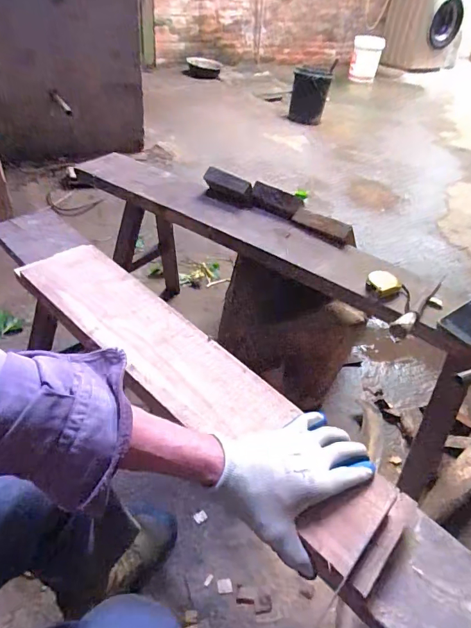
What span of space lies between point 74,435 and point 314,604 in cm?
71.5

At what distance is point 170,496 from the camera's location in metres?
0.886

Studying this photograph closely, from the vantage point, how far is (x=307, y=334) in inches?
37.77

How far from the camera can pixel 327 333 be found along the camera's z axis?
94.2 centimetres

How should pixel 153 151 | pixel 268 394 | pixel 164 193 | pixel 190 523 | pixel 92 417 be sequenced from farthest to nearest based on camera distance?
pixel 153 151
pixel 164 193
pixel 190 523
pixel 268 394
pixel 92 417

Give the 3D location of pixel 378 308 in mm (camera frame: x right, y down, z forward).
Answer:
(266, -9, 778)

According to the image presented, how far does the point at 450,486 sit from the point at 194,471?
84.4 centimetres

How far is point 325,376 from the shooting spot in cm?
101.3

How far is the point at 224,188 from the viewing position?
1.009m

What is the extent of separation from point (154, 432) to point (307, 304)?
0.617 m

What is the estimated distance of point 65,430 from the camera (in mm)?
321

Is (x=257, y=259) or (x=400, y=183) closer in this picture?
(x=257, y=259)

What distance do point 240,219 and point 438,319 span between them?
18.34 inches

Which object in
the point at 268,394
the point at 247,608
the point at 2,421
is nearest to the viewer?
the point at 2,421

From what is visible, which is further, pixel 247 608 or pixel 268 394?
pixel 247 608

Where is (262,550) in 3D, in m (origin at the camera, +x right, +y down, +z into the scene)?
(0.056, 0.488, 0.849)

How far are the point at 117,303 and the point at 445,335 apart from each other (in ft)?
1.840

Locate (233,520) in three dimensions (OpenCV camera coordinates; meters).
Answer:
(-0.003, 0.446, 0.886)

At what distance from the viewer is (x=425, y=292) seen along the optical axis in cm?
79.8

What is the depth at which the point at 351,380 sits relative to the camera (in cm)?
126.4

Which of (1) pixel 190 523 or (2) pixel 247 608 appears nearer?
(2) pixel 247 608

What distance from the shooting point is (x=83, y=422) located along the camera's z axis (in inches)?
12.99

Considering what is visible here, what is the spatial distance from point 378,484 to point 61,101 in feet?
7.231
